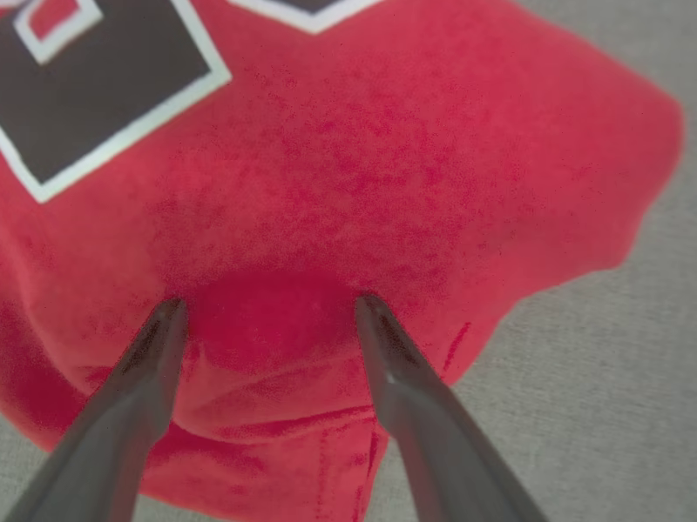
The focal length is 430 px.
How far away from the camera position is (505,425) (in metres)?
0.18

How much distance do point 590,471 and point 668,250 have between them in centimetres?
10.0

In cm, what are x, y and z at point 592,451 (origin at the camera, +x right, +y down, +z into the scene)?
(9.7, 7.7, 19.2)

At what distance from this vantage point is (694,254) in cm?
21.0

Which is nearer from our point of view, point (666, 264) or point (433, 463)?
point (433, 463)

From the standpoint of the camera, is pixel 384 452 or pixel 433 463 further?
pixel 384 452

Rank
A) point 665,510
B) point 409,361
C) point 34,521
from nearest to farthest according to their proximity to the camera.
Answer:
point 34,521 < point 409,361 < point 665,510

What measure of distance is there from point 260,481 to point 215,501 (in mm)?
19

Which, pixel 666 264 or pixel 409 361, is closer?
pixel 409 361

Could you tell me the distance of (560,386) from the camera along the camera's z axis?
0.624 ft

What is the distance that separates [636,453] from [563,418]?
3.6 centimetres

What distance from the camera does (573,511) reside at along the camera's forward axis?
189 mm

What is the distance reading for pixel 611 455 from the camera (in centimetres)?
19.3

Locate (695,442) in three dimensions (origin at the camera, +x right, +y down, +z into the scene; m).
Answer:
(0.144, 0.076, 0.202)

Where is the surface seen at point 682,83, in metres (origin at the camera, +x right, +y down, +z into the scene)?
(0.159, -0.085, 0.223)

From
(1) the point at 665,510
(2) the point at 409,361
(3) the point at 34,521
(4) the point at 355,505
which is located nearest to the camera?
(3) the point at 34,521

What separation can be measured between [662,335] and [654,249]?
0.121 ft

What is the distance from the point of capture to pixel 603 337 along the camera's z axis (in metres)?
0.20

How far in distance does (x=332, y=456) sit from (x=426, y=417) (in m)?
0.09

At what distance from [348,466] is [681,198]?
0.19 m

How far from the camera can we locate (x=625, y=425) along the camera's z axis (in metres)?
0.20

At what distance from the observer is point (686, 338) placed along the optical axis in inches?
8.06

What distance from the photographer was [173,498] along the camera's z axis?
152 millimetres
